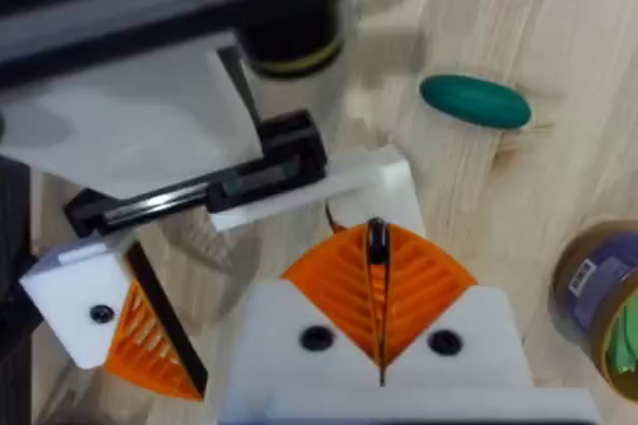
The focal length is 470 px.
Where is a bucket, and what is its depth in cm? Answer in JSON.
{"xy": [594, 286], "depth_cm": 38.4}
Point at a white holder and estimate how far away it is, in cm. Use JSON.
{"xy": [367, 188], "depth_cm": 20.3}
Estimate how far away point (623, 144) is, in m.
0.41
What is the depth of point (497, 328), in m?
0.13
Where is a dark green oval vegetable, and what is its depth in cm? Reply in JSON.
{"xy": [474, 98], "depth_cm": 35.0}
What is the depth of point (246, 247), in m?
0.40
